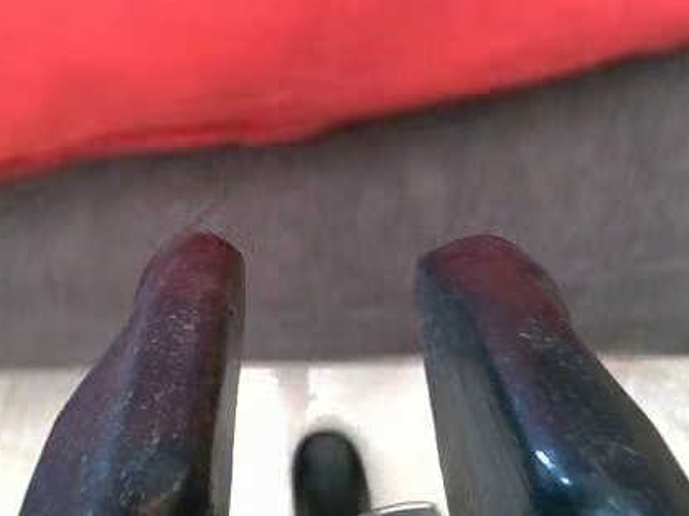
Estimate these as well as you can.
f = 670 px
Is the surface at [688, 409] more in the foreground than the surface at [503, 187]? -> no
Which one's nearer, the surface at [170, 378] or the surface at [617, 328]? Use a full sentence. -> Between the surface at [170, 378] and the surface at [617, 328], the one closer to the camera is the surface at [170, 378].
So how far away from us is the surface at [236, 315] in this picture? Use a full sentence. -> The distance between the camera and the surface at [236, 315] comes out to 8.0 cm.
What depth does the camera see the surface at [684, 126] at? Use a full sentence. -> Measured from the camera, the surface at [684, 126] is 25.4 cm away.
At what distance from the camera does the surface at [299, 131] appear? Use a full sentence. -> The distance from the camera to the surface at [299, 131] is 23.0 cm.
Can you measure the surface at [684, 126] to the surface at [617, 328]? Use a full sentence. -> A string stretched from the surface at [684, 126] to the surface at [617, 328] would measure 9.1 cm.
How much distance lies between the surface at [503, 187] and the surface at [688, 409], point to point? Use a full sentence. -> Going straight from the surface at [503, 187] to the surface at [688, 409] covers 55.3 cm.
